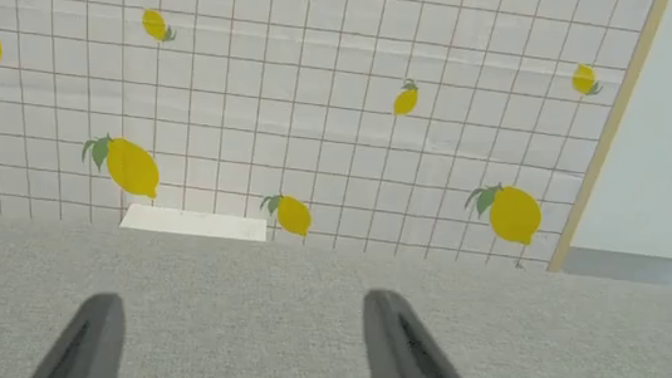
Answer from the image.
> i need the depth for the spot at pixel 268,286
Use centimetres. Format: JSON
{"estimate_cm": 38.3}
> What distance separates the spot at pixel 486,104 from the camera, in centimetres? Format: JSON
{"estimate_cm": 94.2}
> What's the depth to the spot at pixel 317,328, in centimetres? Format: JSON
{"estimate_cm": 34.9}
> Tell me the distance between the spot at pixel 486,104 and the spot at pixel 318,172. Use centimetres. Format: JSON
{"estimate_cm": 25.0}
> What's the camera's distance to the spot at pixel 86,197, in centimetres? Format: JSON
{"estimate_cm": 93.9}
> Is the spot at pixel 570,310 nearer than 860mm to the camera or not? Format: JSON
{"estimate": true}
